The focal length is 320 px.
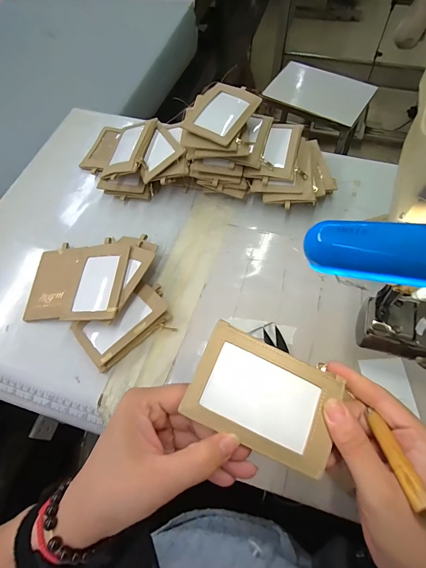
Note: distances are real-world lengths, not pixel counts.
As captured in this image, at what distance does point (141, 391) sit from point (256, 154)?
36.6 centimetres

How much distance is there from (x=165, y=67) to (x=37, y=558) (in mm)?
939

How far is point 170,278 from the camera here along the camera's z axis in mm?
455

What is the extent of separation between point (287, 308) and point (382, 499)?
250 millimetres

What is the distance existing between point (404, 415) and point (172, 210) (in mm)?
409

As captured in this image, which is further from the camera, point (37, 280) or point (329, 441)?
point (37, 280)

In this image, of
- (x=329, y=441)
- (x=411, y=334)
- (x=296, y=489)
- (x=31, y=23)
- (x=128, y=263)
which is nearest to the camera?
(x=329, y=441)

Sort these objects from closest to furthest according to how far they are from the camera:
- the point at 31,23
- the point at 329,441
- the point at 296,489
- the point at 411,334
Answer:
the point at 329,441 → the point at 411,334 → the point at 296,489 → the point at 31,23

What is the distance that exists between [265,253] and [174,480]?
1.068ft

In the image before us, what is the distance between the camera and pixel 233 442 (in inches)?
8.48

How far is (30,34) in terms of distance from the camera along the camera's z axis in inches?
39.92

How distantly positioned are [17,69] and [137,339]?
1042mm

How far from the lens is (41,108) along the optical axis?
1.065 meters

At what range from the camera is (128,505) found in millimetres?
199

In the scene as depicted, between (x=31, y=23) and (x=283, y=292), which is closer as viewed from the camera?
(x=283, y=292)

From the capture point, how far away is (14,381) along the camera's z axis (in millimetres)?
405

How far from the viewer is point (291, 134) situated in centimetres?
48.9

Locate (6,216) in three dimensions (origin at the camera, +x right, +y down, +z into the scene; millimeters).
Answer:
(-340, -111, 528)

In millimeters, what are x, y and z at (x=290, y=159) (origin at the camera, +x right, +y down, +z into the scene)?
(112, -179, 463)

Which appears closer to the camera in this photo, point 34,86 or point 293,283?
point 293,283

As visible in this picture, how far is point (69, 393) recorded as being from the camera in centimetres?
39.2

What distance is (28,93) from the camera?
3.341 feet

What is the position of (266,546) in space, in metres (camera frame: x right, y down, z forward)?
(0.056, 0.275, 0.336)
